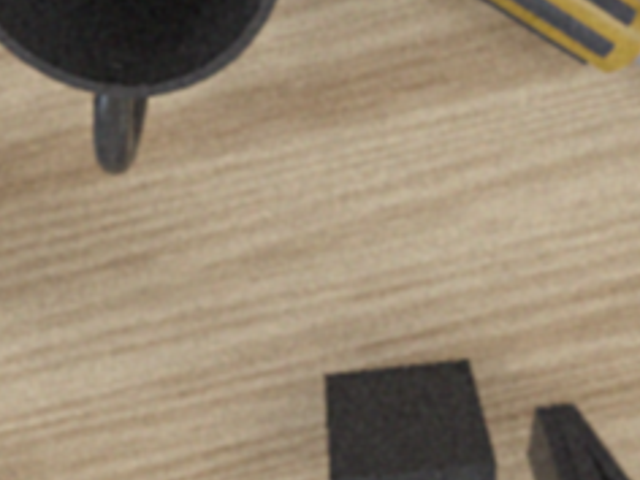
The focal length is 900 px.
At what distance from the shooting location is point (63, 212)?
0.326 meters

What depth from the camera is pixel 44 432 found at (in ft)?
1.248

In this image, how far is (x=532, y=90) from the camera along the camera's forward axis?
12.11 inches

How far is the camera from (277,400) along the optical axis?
0.375m

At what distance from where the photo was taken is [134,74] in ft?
0.716

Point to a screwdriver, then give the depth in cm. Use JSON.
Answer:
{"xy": [584, 12], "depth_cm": 27.0}

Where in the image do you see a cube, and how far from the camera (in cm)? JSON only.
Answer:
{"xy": [410, 473], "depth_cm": 31.6}

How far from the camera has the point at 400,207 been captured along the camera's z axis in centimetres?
32.9

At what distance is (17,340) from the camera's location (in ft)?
1.164
